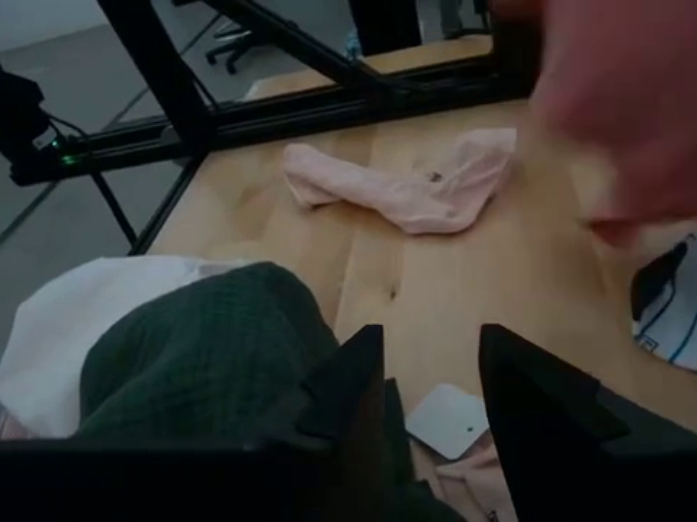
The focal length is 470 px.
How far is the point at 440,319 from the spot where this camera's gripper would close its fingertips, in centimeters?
19.6

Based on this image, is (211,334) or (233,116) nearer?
(211,334)

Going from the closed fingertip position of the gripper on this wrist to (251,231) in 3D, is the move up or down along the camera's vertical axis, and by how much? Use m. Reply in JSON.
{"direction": "up", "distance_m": 0.046}

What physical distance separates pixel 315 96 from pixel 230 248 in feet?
0.744

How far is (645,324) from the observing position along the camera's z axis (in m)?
0.247

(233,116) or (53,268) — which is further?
(53,268)

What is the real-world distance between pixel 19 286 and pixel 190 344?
6.966 ft

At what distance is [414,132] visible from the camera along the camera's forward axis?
1.549ft

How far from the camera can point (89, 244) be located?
1985 millimetres

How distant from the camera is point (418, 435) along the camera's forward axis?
24.1 centimetres

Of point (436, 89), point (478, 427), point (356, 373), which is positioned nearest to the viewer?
point (356, 373)

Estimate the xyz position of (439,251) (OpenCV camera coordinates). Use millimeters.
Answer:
(67, -7, 343)

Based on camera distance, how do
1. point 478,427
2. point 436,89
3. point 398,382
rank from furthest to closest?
1. point 436,89
2. point 398,382
3. point 478,427

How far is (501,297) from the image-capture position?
296 mm

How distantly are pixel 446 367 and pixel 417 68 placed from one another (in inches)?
14.54

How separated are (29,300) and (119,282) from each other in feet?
0.166

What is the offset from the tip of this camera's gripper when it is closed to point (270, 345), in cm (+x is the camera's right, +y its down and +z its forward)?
(-4.8, 1.3, 7.1)

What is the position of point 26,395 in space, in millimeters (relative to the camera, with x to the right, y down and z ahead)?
(-157, 66, 242)

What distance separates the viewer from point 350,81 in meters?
0.494

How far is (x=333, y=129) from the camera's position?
0.524 metres

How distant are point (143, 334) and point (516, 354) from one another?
0.529ft

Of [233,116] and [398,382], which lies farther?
[233,116]

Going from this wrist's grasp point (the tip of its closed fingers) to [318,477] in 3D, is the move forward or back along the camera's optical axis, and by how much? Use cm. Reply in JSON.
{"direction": "back", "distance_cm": 5.9}

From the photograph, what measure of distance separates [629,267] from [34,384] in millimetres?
338

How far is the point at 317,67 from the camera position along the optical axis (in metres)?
0.492

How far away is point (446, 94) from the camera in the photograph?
18.70 inches

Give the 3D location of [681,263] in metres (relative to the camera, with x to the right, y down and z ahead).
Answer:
(0.187, 0.001, 0.248)
